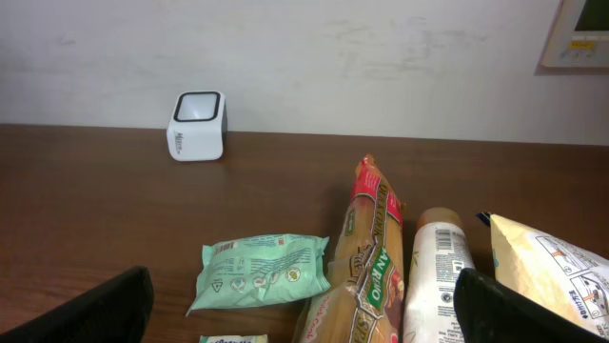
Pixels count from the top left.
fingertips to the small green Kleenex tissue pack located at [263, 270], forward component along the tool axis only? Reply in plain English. Approximately 14.3 cm.
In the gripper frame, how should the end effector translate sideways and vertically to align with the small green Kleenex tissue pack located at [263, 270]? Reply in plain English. Shift 3.6 cm to the left and 12.6 cm down.
